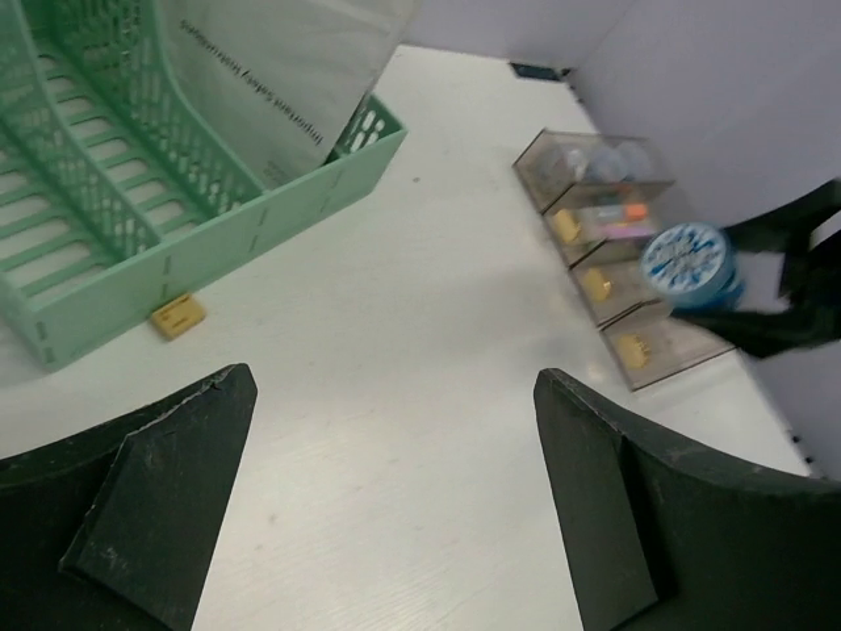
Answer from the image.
[request] right or left: to end up in the horizontal centre of the frame, which way does the green rack seen at (x=129, y=207) move?
[reply] Right.
[request] Based on the image, should the gripper go left or right to retreat from the blue-lidded container seen at (x=687, y=263)?
[reply] Left.
[request] would the gripper's fingertips end up short of the green rack seen at (x=129, y=207) after going 10 cm forward?
[reply] Yes.
